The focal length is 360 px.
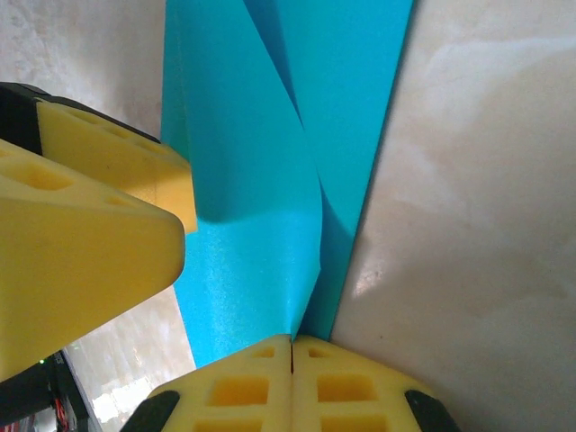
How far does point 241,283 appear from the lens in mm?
106

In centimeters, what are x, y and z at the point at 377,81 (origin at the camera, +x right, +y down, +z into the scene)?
(1.7, -2.6, 6.7)

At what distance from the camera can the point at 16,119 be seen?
0.359 feet

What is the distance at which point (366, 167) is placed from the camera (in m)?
0.072

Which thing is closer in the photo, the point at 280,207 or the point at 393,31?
the point at 393,31

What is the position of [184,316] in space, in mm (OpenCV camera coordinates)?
(-42, 38, 141)

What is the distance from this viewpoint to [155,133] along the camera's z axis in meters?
0.143

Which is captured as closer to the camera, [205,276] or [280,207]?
[280,207]

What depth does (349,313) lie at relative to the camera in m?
0.082

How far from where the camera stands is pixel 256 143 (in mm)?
90

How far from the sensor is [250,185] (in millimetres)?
95

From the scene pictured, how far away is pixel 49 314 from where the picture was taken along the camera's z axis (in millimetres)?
61

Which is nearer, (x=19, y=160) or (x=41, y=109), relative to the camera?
(x=19, y=160)

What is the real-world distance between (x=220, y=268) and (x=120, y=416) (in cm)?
20.8

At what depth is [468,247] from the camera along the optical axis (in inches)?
2.39

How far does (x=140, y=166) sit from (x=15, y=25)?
331mm

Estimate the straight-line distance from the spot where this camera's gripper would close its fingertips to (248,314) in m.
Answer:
0.019

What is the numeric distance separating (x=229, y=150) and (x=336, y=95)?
37 millimetres

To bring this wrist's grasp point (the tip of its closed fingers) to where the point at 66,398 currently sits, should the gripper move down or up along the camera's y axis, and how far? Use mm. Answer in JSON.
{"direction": "down", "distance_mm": 152}

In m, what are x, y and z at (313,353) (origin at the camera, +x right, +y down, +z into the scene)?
(0.006, 0.031, 0.081)

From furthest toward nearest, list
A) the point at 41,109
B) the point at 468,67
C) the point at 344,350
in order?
1. the point at 41,109
2. the point at 344,350
3. the point at 468,67

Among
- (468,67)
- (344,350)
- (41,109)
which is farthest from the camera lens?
(41,109)

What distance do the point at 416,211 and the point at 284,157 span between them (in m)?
0.034

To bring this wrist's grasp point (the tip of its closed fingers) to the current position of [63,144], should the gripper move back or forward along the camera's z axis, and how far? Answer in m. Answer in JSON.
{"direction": "forward", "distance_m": 0.018}

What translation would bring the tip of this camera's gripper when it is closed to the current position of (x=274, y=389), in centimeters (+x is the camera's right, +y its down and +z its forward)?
(-0.3, -0.4, -2.8)

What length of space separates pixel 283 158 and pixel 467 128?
0.041 metres
